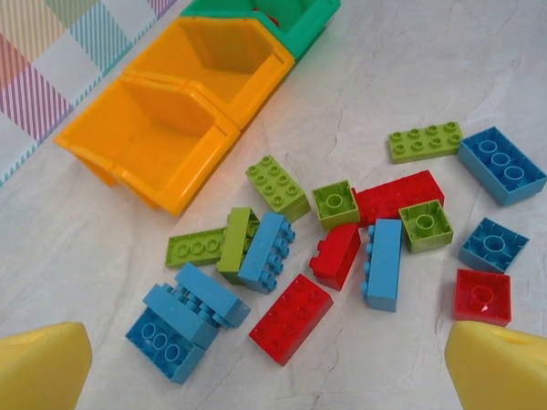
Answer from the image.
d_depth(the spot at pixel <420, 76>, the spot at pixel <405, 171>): 6.2 cm
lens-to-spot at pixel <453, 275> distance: 27.3 cm
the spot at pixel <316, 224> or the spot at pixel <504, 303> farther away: the spot at pixel <316, 224>
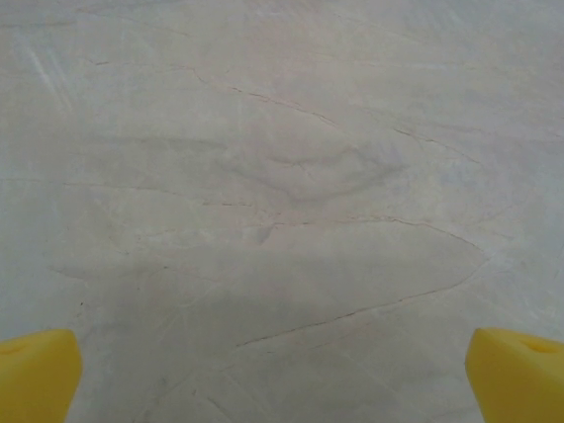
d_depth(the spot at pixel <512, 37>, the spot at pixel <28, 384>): 21.0 cm
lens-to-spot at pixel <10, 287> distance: 16.5 cm
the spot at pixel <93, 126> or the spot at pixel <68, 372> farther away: the spot at pixel <93, 126>
